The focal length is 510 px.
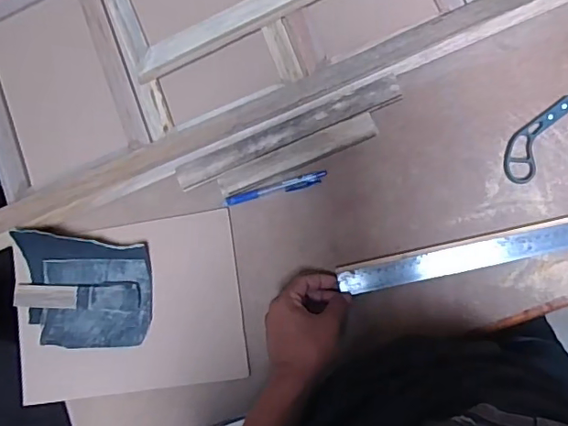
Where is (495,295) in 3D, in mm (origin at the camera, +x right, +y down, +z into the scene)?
(248, 96, 582)

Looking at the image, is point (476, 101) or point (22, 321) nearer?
point (476, 101)

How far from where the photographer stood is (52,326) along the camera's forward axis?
68.7 centimetres

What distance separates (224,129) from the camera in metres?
0.64

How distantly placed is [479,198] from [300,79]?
26.1 centimetres

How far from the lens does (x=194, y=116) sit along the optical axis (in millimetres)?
671

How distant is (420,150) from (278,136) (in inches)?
7.01

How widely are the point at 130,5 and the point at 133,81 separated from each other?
9.9cm

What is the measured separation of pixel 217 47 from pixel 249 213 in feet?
0.71

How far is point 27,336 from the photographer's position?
0.69 meters

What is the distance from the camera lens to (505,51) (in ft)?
1.96

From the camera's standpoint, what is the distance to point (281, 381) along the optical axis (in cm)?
50.3

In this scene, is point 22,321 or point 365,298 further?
point 22,321

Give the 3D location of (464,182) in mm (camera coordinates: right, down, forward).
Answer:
(220, -37, 604)

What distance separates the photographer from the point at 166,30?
0.68 m

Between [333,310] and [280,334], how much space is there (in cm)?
6.3

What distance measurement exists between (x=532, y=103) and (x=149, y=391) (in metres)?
0.59

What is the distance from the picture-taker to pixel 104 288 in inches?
26.87

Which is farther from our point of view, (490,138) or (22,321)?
(22,321)

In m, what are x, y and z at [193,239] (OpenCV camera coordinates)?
(-0.112, 0.033, 0.666)

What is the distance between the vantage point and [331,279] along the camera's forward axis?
0.61 metres
